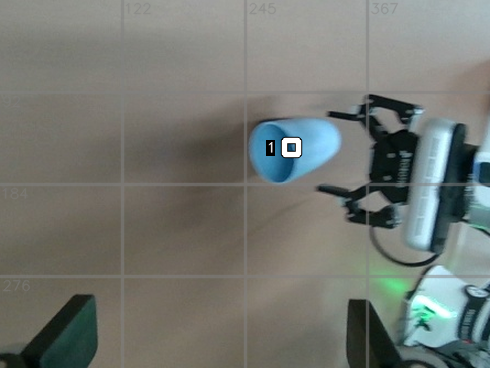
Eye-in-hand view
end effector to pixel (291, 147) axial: 37.3 centimetres.
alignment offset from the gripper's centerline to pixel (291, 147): Right: 6.2 centimetres and up: 4.7 centimetres.
